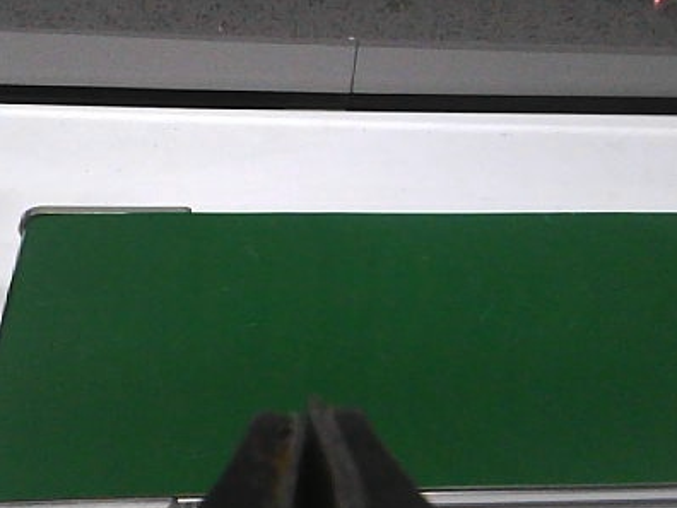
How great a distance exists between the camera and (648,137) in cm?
58.9

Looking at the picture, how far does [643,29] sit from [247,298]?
34.3 cm

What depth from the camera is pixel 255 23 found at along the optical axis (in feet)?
1.749

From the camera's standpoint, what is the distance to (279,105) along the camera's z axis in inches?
22.98

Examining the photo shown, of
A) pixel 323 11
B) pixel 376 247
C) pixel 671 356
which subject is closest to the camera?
pixel 671 356

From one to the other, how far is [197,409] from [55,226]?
0.123 metres

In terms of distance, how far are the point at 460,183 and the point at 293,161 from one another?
0.108 m

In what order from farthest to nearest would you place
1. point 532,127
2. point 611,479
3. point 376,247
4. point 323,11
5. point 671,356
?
point 532,127 > point 323,11 > point 376,247 > point 671,356 > point 611,479

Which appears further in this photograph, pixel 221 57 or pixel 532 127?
pixel 532 127

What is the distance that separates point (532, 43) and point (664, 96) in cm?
11.7

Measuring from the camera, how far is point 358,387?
337mm

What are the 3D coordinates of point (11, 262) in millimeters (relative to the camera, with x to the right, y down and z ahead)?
(-182, 5, 460)

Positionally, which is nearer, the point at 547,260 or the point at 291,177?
the point at 547,260

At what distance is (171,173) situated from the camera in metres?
0.523

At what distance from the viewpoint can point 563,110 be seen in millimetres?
604

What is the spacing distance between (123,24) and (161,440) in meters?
0.312

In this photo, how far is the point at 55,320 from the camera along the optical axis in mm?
347

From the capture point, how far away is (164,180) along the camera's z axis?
517mm

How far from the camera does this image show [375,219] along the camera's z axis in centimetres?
40.6

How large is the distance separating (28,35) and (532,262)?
34.7 centimetres

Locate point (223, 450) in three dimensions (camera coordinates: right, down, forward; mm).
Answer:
(-43, 74, 311)

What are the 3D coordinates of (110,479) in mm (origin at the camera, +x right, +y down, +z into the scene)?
(-82, 82, 299)

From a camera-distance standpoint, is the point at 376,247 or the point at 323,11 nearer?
the point at 376,247
